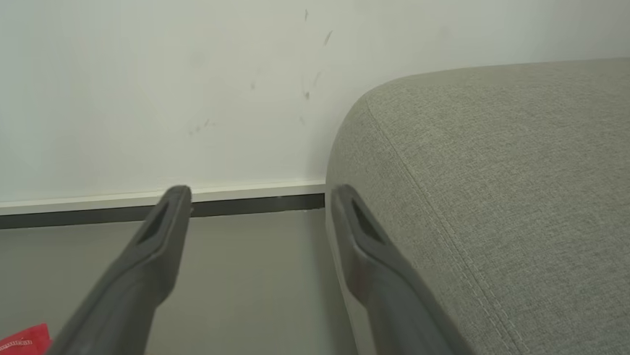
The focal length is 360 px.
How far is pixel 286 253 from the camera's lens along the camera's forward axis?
659mm

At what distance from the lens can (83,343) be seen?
0.057 metres

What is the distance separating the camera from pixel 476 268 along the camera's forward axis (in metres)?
0.238

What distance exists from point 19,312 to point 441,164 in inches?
27.19

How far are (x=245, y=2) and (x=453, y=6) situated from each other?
1.025 ft

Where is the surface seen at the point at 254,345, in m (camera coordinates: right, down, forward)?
(-0.091, 0.256, 0.516)

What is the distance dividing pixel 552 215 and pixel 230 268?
1.685 feet

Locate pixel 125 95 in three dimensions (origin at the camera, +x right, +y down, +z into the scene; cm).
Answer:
(-31.7, -13.7, 55.4)

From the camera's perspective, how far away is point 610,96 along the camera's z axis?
356 millimetres

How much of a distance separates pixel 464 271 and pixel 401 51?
434 millimetres

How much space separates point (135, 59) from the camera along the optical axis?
52.4cm

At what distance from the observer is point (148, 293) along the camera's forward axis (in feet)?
0.250

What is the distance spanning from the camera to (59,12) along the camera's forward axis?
18.47 inches

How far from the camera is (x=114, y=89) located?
1.790 ft

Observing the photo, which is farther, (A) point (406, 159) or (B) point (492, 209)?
(A) point (406, 159)

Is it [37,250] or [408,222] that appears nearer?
[408,222]

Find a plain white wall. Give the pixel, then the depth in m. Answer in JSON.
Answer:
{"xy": [64, 42], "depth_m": 0.492}

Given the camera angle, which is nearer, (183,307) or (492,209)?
(492,209)
